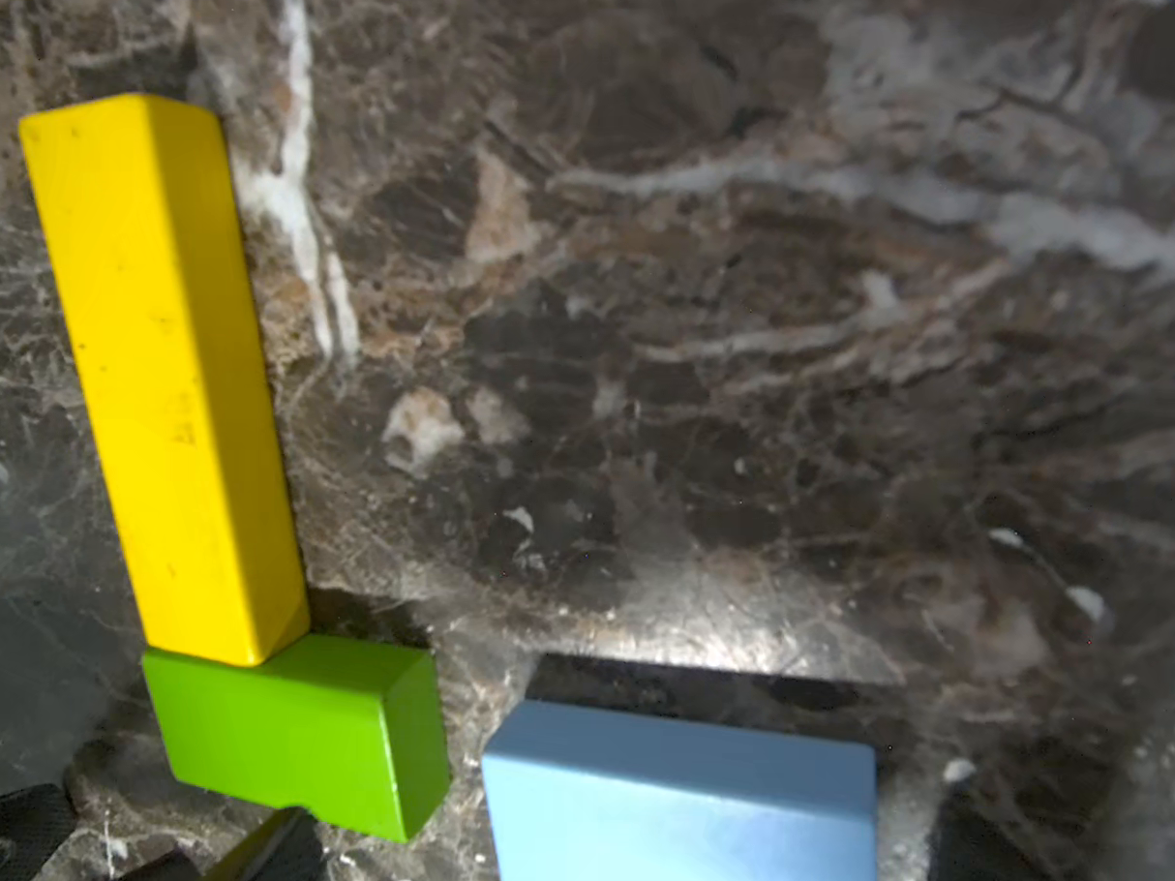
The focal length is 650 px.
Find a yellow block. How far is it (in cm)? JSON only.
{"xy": [129, 166], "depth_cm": 9.8}
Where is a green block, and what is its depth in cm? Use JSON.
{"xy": [316, 730], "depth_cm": 11.6}
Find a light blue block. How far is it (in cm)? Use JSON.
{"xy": [677, 832], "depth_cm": 9.5}
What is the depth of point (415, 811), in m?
0.119
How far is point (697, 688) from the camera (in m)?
0.106
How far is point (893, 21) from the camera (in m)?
0.074
